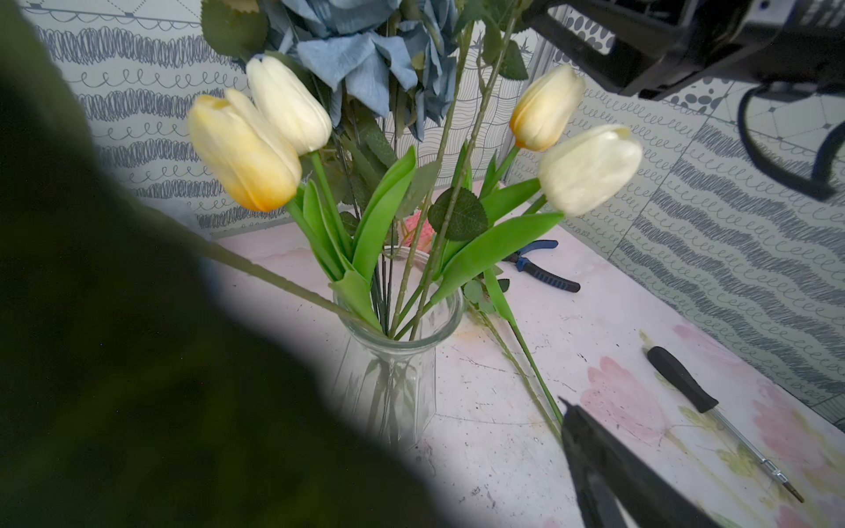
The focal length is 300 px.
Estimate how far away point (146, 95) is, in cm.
35.6
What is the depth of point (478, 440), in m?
0.321
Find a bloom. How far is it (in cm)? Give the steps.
Position in the image: (585, 169)
Endpoints: (574, 137), (608, 198)
Apparent size = sqrt((608 - 574)^2 + (198 - 137)^2) = 70 px
Real size ≈ 3.1 cm
Distance = focal length * real size / apparent size = 300 * 3.1 / 70 = 13.3 cm
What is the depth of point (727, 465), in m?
0.344
